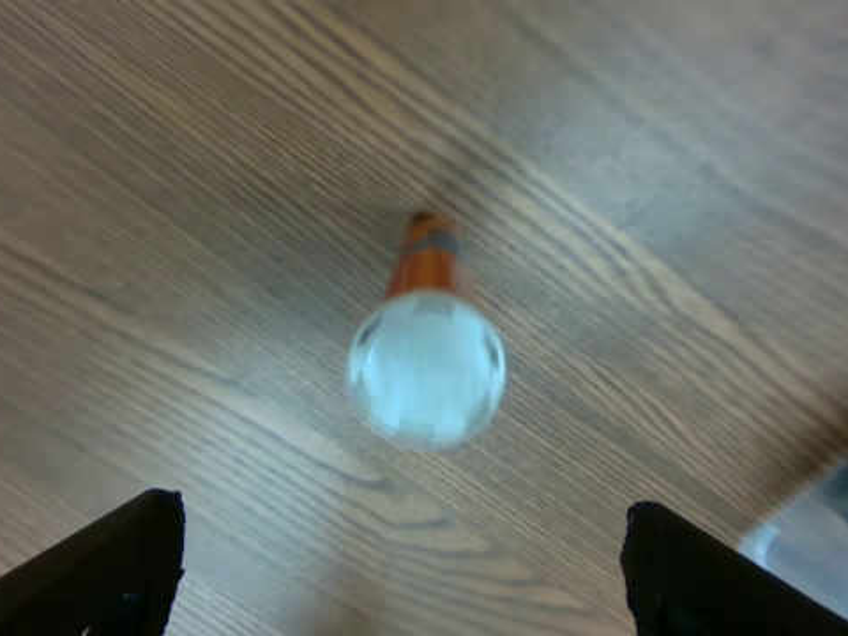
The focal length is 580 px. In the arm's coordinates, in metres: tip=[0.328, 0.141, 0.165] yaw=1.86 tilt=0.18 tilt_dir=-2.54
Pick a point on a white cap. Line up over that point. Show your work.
White cap: at (428, 354)
Where the gripper would land: (407, 434)
Offset right in the image ≈ 0.004 m
Offset up in the image ≈ 0.020 m
Image right, in the arm's axes = (cos(yaw), sin(yaw)) = (cos(1.86), sin(1.86)) = (-0.285, 0.958)
Image up, in the arm's axes = (-sin(yaw), cos(yaw)) = (-0.958, -0.285)
Move = offset right × image right + offset up × image up = 0.004 × (-0.285, 0.958) + 0.020 × (-0.958, -0.285) = (-0.020, -0.002) m
Goal = tip + move = (0.328, 0.141) + (-0.020, -0.002) = (0.308, 0.139) m
Length of the move = √((-0.020)² + (-0.002)²) = 0.02010 m
Lined up before moving (within 0.02 m)? 0.02010 ≥ 0.02, so no
